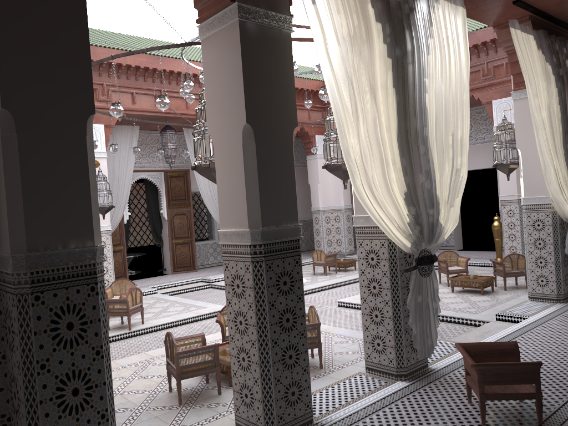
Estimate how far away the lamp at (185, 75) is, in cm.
401.1
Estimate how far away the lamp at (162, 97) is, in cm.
273.4
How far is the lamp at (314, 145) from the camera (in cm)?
577.8
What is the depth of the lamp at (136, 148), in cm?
473.7
